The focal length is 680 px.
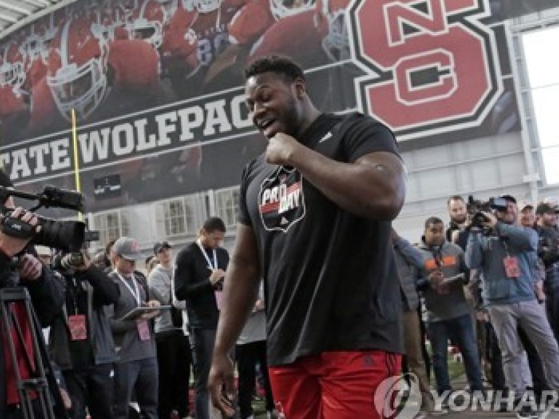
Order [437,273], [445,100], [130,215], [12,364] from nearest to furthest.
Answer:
[12,364] → [437,273] → [445,100] → [130,215]

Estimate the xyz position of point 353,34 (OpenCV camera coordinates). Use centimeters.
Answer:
(117, -277, 1072)

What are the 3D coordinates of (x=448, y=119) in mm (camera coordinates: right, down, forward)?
(2497, -1330, 10031)

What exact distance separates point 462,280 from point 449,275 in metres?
0.19

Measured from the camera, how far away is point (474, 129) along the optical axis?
9.86 m

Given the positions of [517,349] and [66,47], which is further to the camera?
[66,47]

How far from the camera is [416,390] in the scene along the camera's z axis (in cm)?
497

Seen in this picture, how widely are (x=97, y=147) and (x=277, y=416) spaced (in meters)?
8.78

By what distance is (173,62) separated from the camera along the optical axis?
12.2 m

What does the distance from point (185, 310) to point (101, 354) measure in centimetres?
89

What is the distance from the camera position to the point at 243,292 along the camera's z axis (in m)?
1.91

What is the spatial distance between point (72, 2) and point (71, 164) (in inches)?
136

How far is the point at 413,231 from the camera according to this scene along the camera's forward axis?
10.2 metres

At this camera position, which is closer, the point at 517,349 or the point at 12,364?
the point at 12,364

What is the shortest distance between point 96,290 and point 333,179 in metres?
3.08

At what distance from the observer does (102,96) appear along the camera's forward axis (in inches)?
508

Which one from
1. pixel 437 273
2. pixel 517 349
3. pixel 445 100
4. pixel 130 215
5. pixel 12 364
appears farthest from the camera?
pixel 130 215

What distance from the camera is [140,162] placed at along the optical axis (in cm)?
1221

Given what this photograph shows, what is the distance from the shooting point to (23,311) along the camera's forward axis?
7.11 feet

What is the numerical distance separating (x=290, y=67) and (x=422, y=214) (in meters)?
8.78

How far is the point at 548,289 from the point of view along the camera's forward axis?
5625 mm

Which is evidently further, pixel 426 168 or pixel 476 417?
pixel 426 168

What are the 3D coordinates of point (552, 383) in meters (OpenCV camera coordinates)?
(1.78, 1.14, 4.47)
